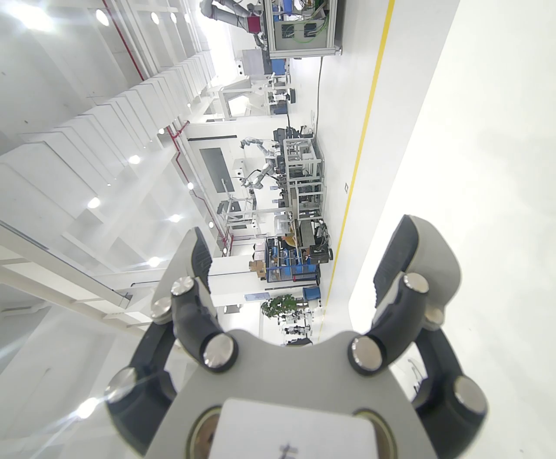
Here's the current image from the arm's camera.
Operator: For this image, determine the depth of the surface at (337,223). A rough figure will do.
Robot: 349 cm, roughly.
Operator: For this image, determine the depth of the surface at (252,52). A rough figure will do.
Robot: 553 cm, roughly.
Operator: For this image, determine the depth of the surface at (82,311). A rough figure will do.
Robot: 404 cm, roughly.
Operator: For this image, determine the depth of the surface at (130,40). A rough figure will do.
Robot: 427 cm, roughly.
Operator: For this image, determine the depth of the surface at (351,83). A rough figure will do.
Robot: 231 cm, roughly.
Operator: For this image, determine the depth of the surface at (116,141). A rough figure will do.
Robot: 381 cm, roughly.
